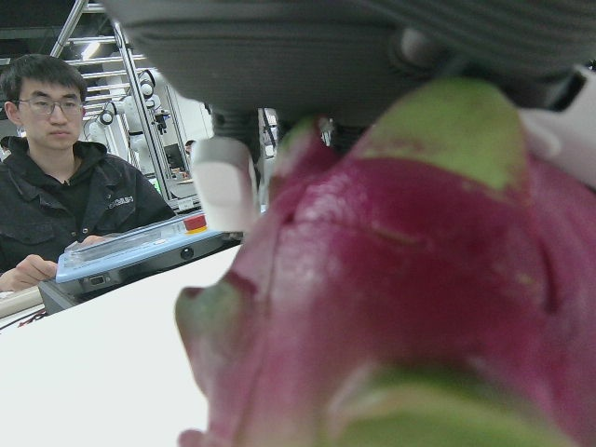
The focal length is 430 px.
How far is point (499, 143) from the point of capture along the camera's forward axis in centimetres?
7.1

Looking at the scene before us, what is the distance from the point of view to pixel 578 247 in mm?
74

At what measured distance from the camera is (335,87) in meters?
0.087

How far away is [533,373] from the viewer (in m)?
0.071

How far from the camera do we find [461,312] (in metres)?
0.069

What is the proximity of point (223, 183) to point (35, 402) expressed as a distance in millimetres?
217

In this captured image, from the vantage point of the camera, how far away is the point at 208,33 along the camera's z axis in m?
0.078

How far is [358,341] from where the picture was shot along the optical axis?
2.95 inches

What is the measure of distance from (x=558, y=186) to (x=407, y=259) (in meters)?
0.031

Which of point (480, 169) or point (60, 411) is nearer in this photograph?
point (480, 169)

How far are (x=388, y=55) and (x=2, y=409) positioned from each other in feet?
0.937

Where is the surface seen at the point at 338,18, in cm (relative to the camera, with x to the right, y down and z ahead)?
(0.7, -3.4, 7.2)

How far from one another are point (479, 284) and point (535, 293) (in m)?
0.010

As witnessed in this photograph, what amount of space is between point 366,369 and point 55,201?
1.322 meters

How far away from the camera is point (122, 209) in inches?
49.63

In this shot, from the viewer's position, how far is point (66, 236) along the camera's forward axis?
3.923ft

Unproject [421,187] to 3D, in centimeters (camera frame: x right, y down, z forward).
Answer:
(2.0, -0.6, 7.2)

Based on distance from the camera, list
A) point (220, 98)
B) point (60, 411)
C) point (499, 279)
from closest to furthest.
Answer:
point (499, 279)
point (220, 98)
point (60, 411)

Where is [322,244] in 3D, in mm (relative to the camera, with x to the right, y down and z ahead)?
(4, 4, 76)

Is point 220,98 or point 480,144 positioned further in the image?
point 220,98

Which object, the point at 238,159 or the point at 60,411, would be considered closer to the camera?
the point at 238,159

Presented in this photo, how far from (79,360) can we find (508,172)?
302mm

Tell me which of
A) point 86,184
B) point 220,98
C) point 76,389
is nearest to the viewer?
point 220,98
